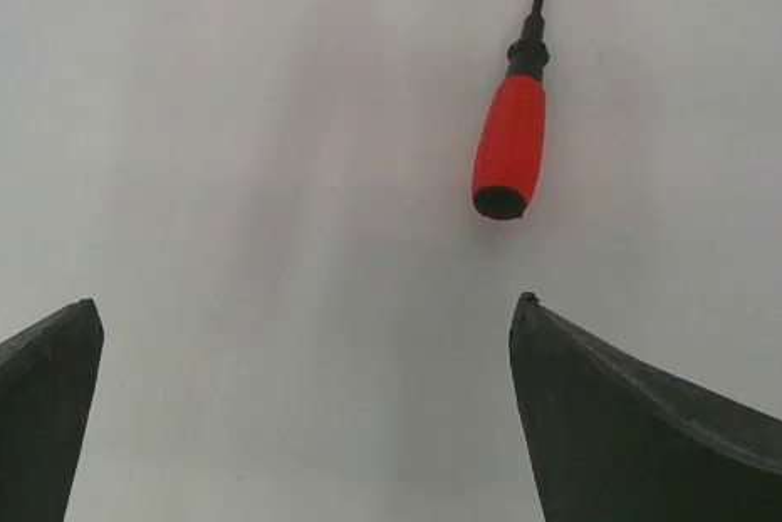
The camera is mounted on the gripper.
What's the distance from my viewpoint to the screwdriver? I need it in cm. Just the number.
25.5
